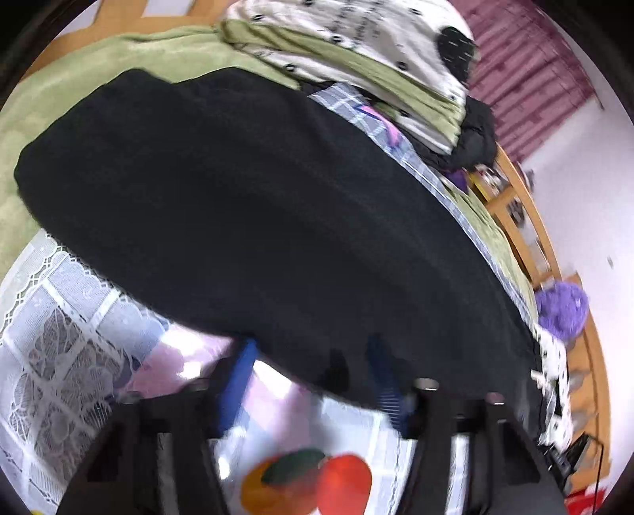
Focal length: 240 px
**Question:** Say the depth of the point at 479,181.
**Answer:** Its depth is about 135.4 cm.

**Question:** Roughly how much farther back than the point at 157,379 is the point at 321,380?
**Answer:** 4.4 cm.

**Question:** Distance from the point at 193,276 to the point at 321,380?
**Answer:** The distance is about 8.7 cm.

**Question:** If you stretched a string from the point at 254,364 straight to the point at 230,329, how long would it be?
**Answer:** It's about 2.1 cm.

**Question:** Estimate, in the real 3D scene, the distance from the point at 300,376 to the point at 479,181.
**Answer:** Just about 186.8 cm.

